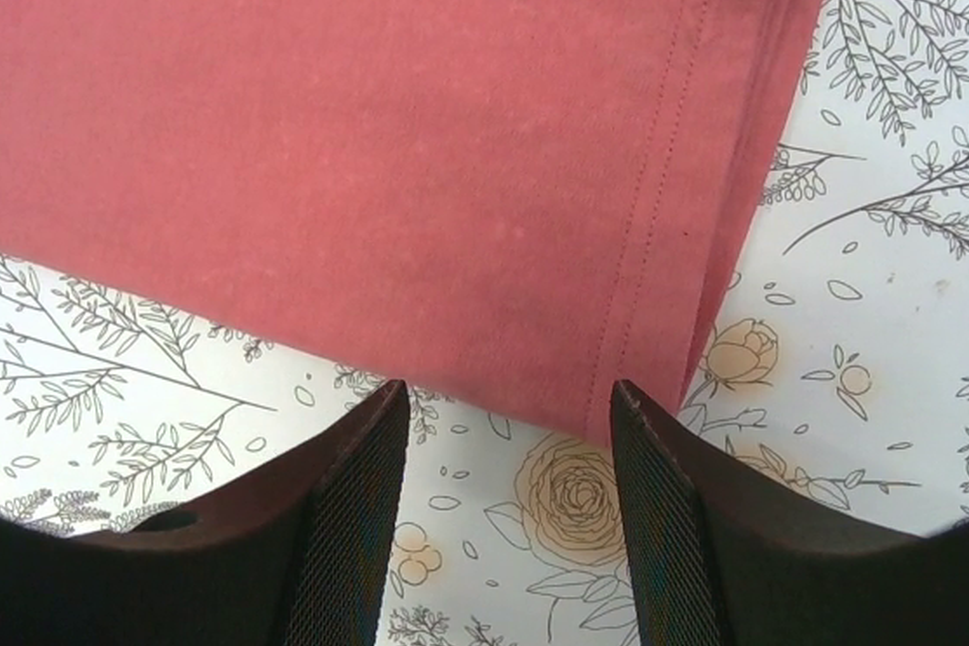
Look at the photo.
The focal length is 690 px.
left or right the pink cloth @ (434, 134) - Left.
TCP to the pink cloth @ (434, 134) along tool axis - 74mm.
